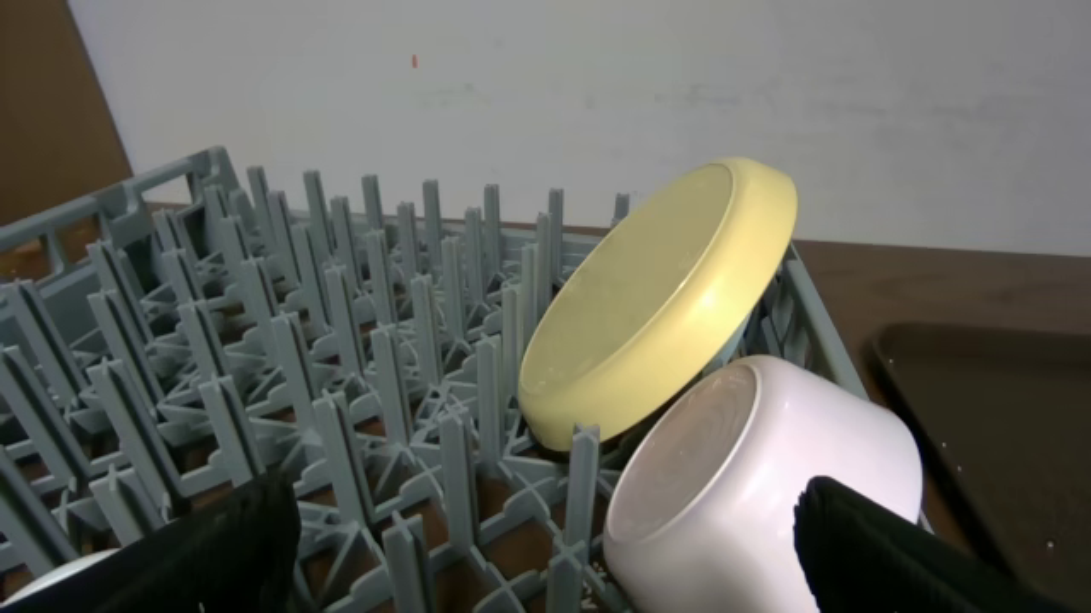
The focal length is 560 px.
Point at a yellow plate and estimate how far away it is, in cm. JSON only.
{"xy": [657, 298], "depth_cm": 22.5}
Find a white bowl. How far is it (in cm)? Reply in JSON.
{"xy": [767, 428], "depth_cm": 16.7}
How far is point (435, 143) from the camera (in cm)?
58.8
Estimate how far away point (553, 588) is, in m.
0.244
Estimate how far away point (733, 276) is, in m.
0.208
